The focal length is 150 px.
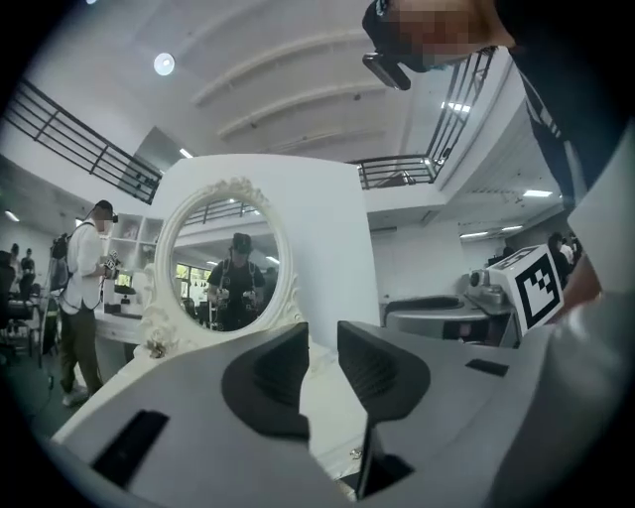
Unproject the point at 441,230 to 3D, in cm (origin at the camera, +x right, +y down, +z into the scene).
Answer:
(303.2, -49.9, 308.5)

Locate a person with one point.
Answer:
(83, 288)

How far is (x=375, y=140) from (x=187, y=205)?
5.256 m

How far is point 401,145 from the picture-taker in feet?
10.758

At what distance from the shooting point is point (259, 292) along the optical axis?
65.2 centimetres

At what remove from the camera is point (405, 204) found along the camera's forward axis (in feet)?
7.803

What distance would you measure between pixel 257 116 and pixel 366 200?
12.355 feet

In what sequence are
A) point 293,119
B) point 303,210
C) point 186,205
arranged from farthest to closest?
1. point 293,119
2. point 303,210
3. point 186,205

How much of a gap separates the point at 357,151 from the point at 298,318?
16.072 feet

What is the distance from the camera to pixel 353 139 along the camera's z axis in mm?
3946

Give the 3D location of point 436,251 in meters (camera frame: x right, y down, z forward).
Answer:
(2.793, 0.017, 3.026)

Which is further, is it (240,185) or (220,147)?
(220,147)

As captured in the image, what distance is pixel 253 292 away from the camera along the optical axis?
2.122 feet

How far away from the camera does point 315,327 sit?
0.844 meters

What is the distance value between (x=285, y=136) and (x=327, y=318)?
16.623 feet

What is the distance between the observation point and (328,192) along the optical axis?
41.92 inches

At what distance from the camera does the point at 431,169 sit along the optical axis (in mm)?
2448

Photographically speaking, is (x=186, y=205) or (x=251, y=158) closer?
(x=186, y=205)
